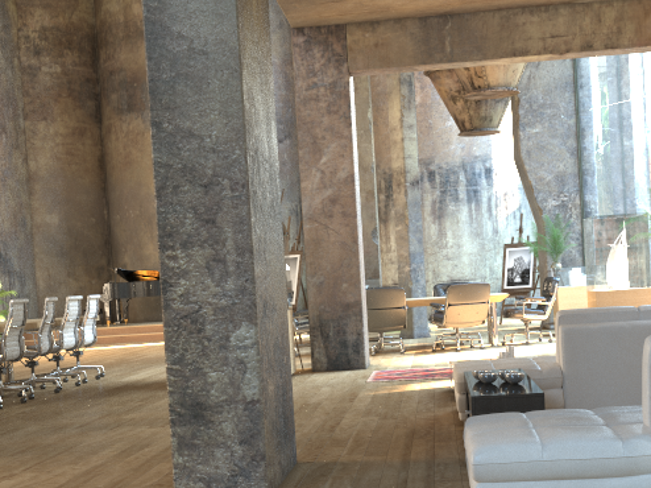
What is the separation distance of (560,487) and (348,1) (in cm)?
858

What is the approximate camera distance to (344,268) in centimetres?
1301

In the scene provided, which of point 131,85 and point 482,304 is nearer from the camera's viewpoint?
point 482,304

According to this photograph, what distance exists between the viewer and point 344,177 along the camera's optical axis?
13.0 meters

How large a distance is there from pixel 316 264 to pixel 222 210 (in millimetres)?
7704

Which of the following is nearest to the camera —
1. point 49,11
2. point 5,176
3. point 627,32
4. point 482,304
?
point 627,32

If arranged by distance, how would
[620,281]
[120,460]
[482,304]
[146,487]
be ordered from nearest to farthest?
1. [146,487]
2. [120,460]
3. [482,304]
4. [620,281]

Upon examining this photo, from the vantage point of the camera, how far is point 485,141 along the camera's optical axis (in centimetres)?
2652

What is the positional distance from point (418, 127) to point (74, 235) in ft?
28.3

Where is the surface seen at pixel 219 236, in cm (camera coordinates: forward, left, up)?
(536, 49, 3)

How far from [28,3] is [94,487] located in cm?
2358

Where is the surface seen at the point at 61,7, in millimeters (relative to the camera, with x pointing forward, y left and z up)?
(28184, 6351, 5652)

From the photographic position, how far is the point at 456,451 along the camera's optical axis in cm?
647

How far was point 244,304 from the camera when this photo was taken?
5.33m

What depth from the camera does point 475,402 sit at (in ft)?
19.3

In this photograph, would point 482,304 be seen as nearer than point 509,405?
No

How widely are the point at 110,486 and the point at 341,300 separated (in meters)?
7.19

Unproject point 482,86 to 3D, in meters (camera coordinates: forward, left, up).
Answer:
(17.35, -2.32, 2.30)

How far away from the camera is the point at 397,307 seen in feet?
49.6

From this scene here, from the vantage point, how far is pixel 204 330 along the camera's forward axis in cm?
535

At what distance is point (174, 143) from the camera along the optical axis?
5388mm

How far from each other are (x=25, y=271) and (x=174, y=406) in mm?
22300

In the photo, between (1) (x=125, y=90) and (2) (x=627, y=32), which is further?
(1) (x=125, y=90)
